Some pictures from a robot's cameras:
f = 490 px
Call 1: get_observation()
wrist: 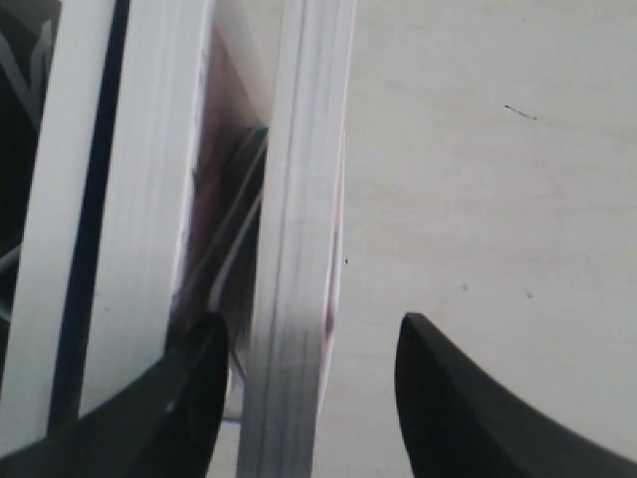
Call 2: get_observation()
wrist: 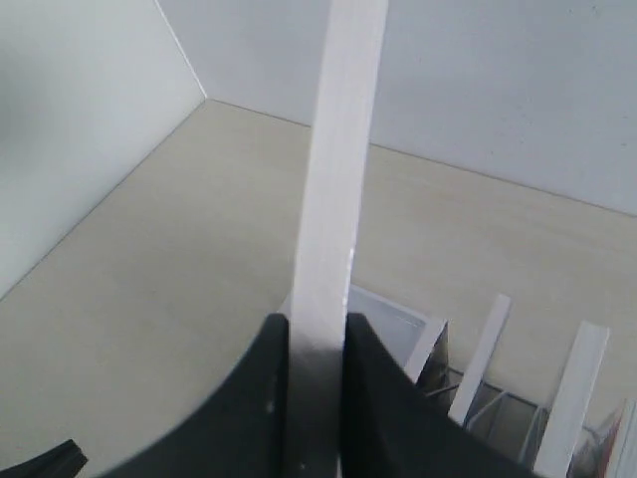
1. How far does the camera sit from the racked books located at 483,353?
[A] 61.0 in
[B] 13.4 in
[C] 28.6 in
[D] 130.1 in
B
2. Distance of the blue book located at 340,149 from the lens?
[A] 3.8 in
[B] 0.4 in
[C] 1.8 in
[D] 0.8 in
A
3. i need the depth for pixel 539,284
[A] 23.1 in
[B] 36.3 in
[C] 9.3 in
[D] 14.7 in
A
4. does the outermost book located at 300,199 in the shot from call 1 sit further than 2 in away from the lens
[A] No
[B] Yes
B
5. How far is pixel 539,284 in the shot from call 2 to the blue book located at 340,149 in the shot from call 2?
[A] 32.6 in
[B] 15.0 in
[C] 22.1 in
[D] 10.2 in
C
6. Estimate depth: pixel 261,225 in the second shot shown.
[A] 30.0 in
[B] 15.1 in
A
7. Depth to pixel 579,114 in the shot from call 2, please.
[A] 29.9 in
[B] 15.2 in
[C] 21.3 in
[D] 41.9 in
C
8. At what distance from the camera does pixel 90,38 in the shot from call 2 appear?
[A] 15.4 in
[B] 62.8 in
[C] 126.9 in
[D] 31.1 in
D
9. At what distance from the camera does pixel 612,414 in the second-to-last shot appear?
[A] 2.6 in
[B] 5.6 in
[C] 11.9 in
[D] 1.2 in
C
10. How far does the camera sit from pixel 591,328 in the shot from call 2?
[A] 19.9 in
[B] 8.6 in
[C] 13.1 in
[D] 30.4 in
C
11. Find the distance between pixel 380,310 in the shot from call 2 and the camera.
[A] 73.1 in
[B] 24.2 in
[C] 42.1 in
B
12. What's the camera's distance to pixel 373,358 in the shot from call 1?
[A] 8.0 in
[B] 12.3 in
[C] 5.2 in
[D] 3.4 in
B
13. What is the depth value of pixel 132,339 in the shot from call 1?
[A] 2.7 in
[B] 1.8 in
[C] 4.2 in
C
